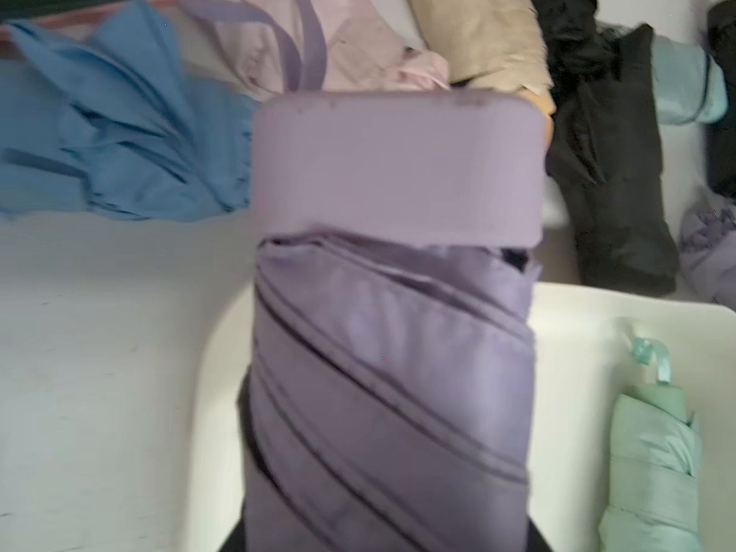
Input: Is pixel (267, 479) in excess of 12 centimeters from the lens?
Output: No
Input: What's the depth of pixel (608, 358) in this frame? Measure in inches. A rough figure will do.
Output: ~13 inches
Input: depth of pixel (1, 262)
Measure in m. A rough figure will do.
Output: ~0.20 meters
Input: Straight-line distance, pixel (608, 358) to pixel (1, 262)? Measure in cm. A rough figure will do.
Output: ~39 centimeters
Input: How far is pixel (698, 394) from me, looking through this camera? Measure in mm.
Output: ~290 millimeters
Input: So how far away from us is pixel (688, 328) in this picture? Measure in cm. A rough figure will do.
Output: ~28 centimeters
